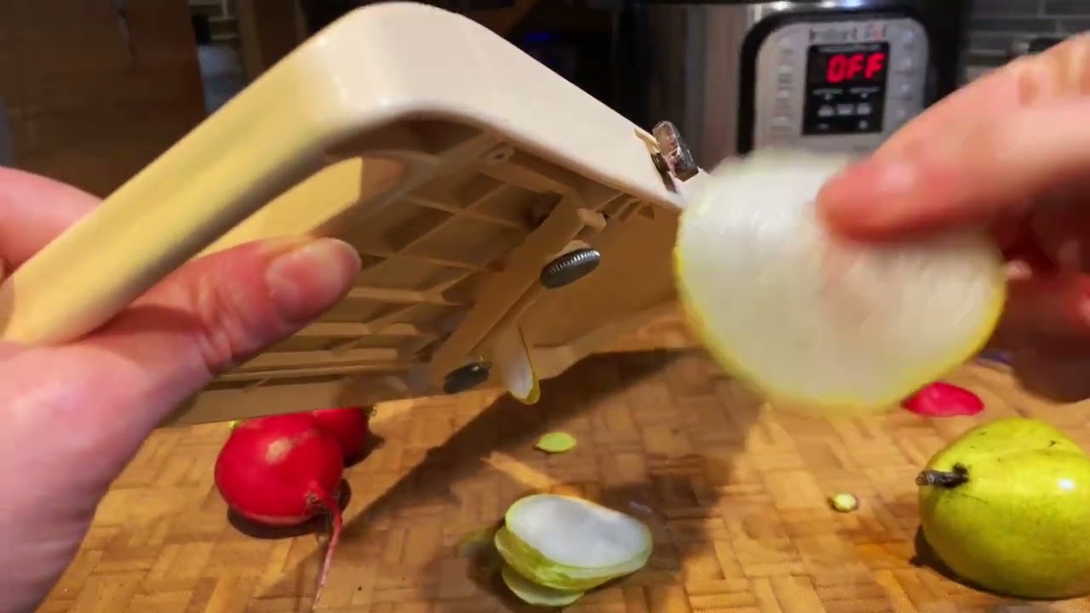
1. Okay, the radish root tail near x=334, y=538 versus the spot at x=52, y=78: which one's closer to the camera?
A) the radish root tail near x=334, y=538
B) the spot at x=52, y=78
A
2. So how far away from us is the red radish near x=283, y=474 in this picture?
A) 196.6 centimeters
B) 47.6 centimeters
C) 96.8 centimeters
B
3. Now find how far the radish root tail near x=334, y=538 is from the red radish near x=283, y=474.
A) 2.8 centimeters
B) 1.3 centimeters
A
4. Work out whether the spot at x=787, y=200 or the spot at x=567, y=394 is the more distant one.
A) the spot at x=787, y=200
B) the spot at x=567, y=394
B
5. What's the z-distance of the spot at x=56, y=413 from the camera?
A) 32.2 centimeters
B) 16.5 centimeters
C) 62.9 centimeters
D) 122.8 centimeters
A
6. Measure the straight-line distance from the spot at x=56, y=413 to the spot at x=567, y=394.
A) 9.2 centimeters
B) 16.0 centimeters
C) 27.7 centimeters
C
7. distance the spot at x=52, y=78 and the spot at x=787, y=200
A) 175.0 centimeters
B) 44.1 centimeters
C) 22.2 centimeters
D) 87.9 centimeters
B
